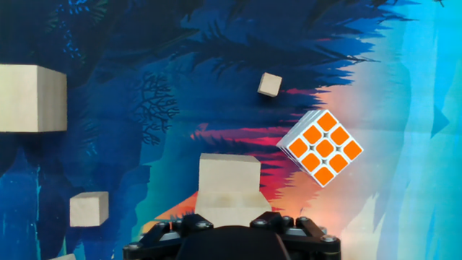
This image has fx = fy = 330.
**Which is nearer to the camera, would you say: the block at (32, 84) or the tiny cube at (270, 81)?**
block

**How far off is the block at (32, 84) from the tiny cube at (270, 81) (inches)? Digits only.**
9.0

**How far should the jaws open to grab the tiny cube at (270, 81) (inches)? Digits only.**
0.9

